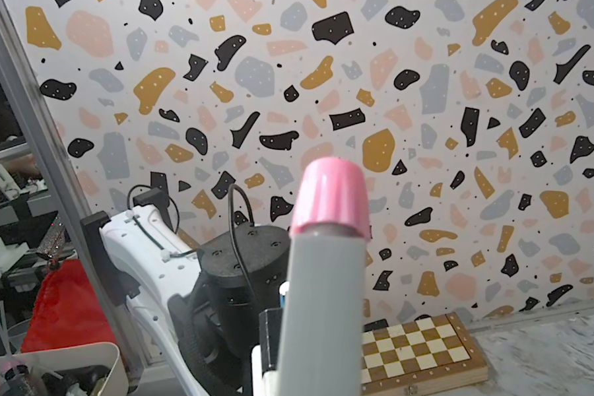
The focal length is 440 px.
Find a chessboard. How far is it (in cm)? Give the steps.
Location: (422, 356)
Endpoints: (408, 323), (425, 394)
Apparent size = √((425 − 408)² + (394 − 323)²) = 73 px
True size ≈ 11.6 cm
Distance from the camera = focal length × true size ÷ apparent size = 440 × 11.6 ÷ 73 = 69.9 cm
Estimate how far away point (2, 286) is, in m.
1.172
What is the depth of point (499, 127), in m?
0.703
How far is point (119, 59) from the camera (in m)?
0.624
